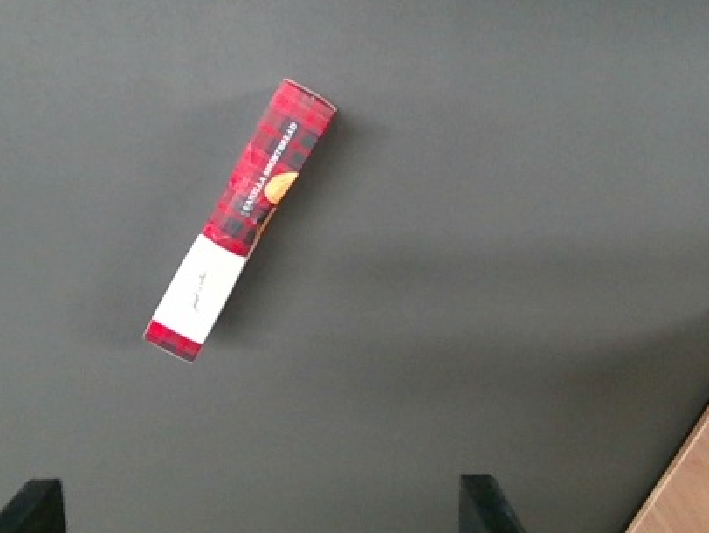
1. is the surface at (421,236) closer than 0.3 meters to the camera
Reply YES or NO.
NO
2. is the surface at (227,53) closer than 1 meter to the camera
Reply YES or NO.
YES
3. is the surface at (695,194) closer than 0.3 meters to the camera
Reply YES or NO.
NO
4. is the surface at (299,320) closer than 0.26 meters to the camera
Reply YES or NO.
NO
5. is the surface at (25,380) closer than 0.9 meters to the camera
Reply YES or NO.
YES
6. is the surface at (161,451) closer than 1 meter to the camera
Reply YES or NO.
YES
